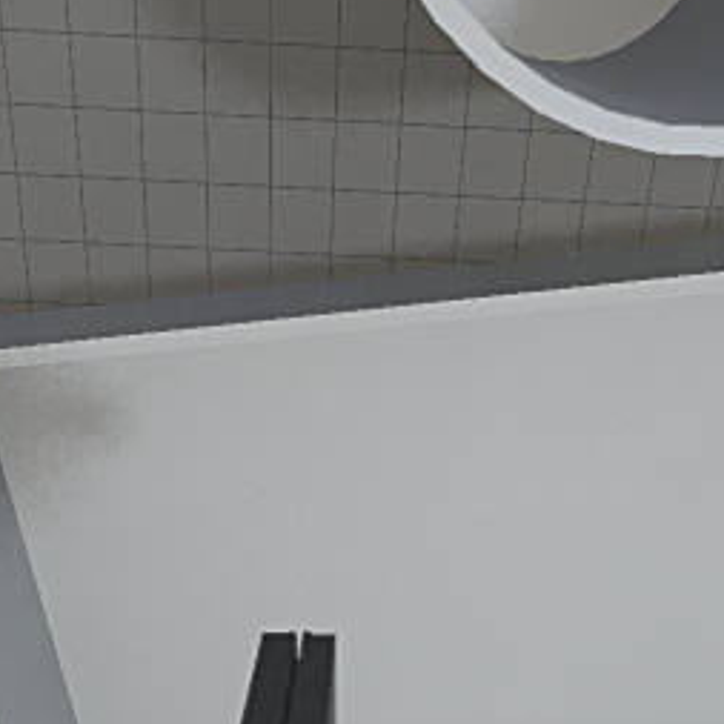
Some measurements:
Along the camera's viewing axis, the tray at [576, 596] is 212 mm out.
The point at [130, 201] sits 192 mm from the camera.
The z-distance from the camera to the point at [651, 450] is 202 mm.
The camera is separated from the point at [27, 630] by 201 mm.
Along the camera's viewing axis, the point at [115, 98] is 188 mm out.
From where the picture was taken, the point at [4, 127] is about 189 mm away.
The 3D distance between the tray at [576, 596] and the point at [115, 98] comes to 158 mm.
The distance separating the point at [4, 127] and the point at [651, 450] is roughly 161 mm.
